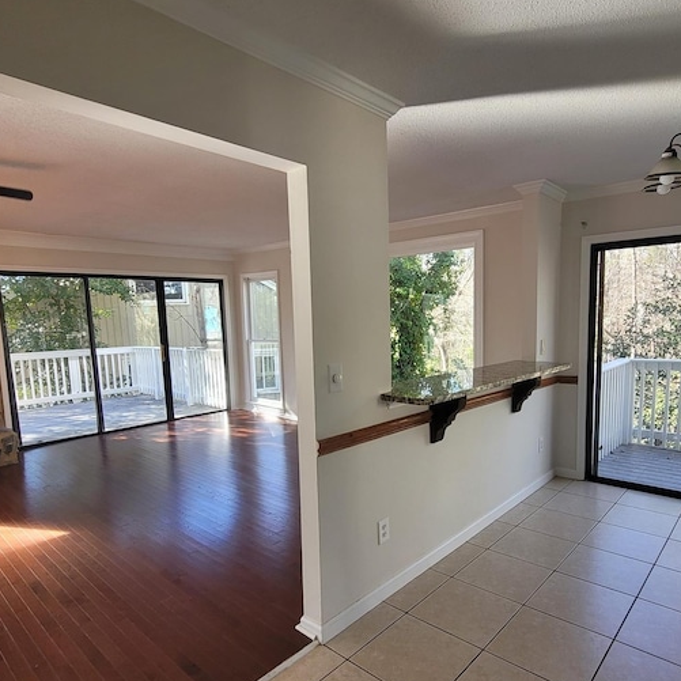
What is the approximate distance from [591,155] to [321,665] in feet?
10.5

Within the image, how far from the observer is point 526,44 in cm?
181

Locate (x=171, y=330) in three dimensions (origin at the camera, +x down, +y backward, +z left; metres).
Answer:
(-0.11, -7.02, 2.37)

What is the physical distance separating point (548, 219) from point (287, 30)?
2754mm

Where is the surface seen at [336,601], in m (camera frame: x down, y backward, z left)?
(1.23, -2.18, 0.02)

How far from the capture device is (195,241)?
642 cm

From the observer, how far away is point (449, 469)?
111 inches

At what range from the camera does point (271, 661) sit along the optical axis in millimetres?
2015

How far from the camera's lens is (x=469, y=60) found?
6.31ft

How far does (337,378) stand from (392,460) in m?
0.59

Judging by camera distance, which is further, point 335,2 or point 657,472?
point 657,472

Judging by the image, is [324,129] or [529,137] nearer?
[324,129]

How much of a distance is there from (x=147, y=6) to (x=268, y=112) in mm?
485

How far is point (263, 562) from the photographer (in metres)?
2.85

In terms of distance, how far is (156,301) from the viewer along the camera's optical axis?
22.4 feet

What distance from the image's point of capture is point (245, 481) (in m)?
4.28

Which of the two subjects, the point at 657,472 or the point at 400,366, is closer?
the point at 657,472

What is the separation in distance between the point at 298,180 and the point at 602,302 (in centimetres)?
297

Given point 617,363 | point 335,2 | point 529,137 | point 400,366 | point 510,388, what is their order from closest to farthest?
point 335,2 < point 529,137 < point 510,388 < point 617,363 < point 400,366

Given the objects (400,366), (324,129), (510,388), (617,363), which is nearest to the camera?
(324,129)

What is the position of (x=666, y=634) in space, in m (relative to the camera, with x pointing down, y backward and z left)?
(1.34, -2.01, -1.49)

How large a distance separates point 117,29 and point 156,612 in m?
2.45

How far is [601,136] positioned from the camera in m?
2.68
